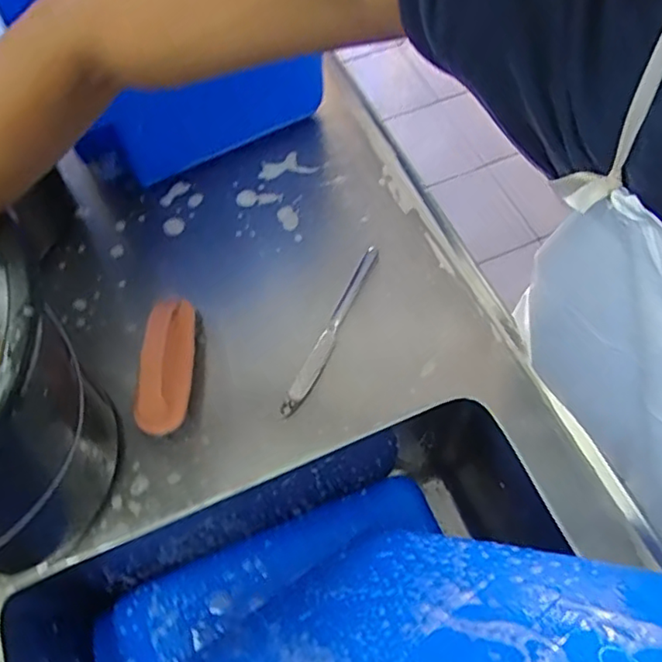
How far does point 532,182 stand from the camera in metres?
1.698

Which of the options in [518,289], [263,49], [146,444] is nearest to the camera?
[263,49]

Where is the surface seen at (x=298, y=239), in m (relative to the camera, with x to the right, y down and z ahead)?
(-0.040, -0.111, 0.729)

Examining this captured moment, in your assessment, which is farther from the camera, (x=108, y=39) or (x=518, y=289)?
(x=518, y=289)

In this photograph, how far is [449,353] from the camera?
0.654 m

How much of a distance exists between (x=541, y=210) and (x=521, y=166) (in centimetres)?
15.4

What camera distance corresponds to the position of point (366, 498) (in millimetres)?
736

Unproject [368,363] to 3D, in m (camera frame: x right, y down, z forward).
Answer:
(0.040, 0.034, 0.646)

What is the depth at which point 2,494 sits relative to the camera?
0.439 metres

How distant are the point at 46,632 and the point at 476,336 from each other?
0.542 meters

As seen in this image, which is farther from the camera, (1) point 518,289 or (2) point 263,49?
(1) point 518,289

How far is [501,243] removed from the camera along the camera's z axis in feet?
5.430

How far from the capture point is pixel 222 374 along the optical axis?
2.130ft

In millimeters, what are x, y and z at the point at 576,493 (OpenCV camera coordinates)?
(238, 157, 587)

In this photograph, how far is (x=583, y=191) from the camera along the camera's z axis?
282mm

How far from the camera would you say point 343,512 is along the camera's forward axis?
729 millimetres

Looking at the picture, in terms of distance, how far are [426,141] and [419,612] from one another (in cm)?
161.3

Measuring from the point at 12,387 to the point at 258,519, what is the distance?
39.6 cm

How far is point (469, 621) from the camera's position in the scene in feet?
1.223

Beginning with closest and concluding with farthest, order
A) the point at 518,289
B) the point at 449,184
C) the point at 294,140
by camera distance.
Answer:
the point at 294,140, the point at 518,289, the point at 449,184

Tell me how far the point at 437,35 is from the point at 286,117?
22.99 inches

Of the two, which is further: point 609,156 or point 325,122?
point 325,122

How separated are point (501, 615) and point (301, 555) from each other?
37.4 centimetres
